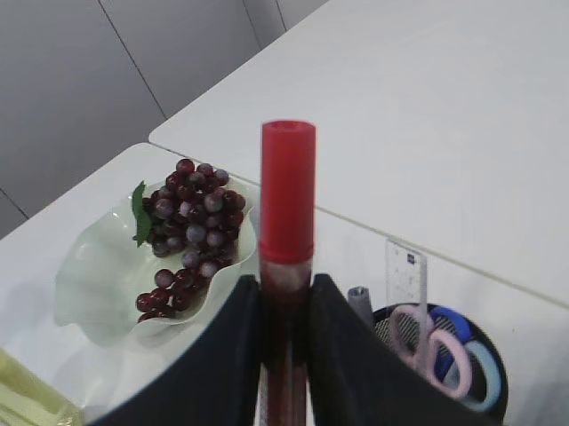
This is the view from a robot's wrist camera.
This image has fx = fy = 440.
1. How far is the scissors near column 436, row 351 from me, looking through this camera (millimetres)?
About 227 mm
2. What distance separates the point at column 54, row 394 from the camera (millimetres)?
About 362 mm
3. Which is the more faraway one, the point at column 188, row 394 or the point at column 214, row 72?
The point at column 214, row 72
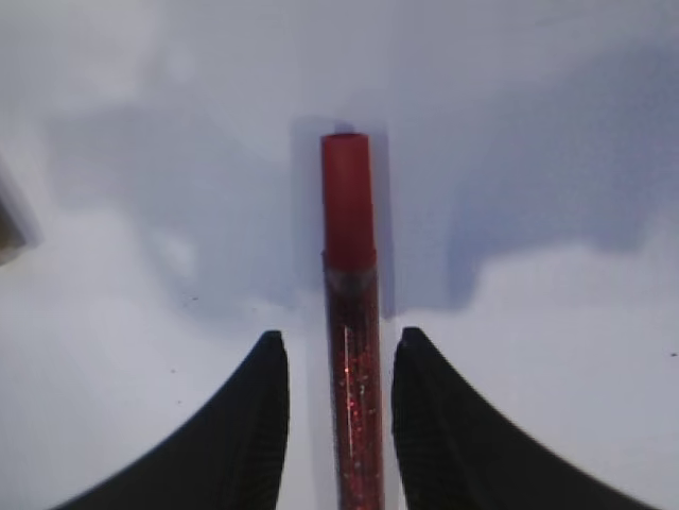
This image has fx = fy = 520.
4. How far is the point at column 628, row 20 from me, looking through this camera (millimetres)?
About 115 mm
5. What distance separates the tube near column 349, row 213 from the camera (millimetres)?
About 127 mm
6. Which is the more faraway one, the point at column 61, row 394 or the point at column 297, row 293?
The point at column 61, row 394
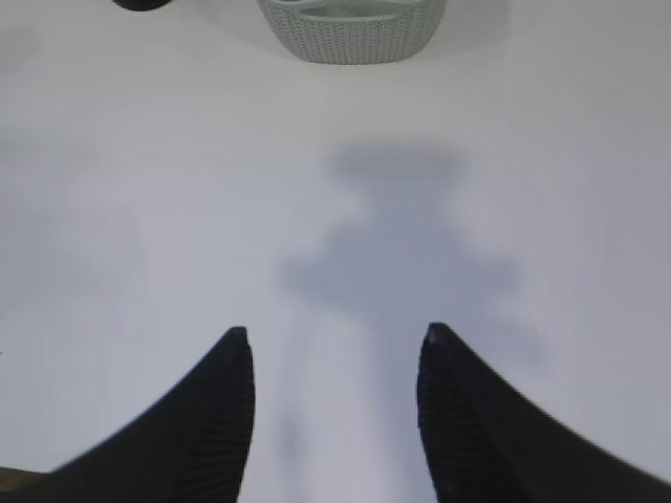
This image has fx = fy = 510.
7. How far is the basket near column 351, row 23 from me, looking through this camera (millimetres)?
About 377 mm
8. What distance separates the point at column 653, row 131 from the camera (millimetres)?
About 409 mm
